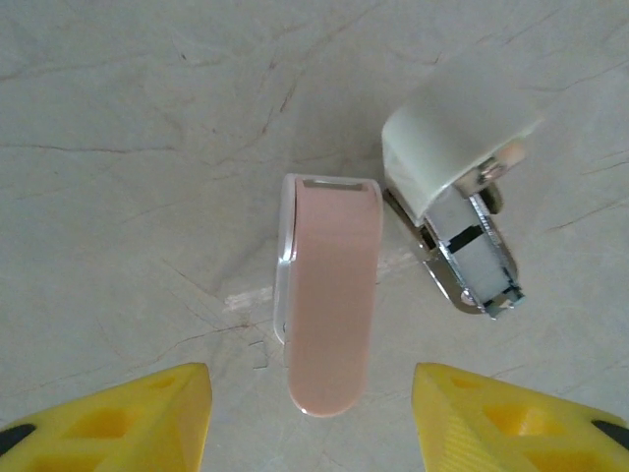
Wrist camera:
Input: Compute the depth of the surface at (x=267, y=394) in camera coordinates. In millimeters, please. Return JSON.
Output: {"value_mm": 156}
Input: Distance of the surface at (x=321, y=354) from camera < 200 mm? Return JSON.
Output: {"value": true}
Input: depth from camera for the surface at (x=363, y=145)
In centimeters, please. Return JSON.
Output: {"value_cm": 12.4}
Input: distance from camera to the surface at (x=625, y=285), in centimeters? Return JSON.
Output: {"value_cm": 15.8}
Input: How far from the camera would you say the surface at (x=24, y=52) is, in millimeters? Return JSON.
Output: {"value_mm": 104}
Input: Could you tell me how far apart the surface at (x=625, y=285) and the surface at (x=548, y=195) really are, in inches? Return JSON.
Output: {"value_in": 2.3}
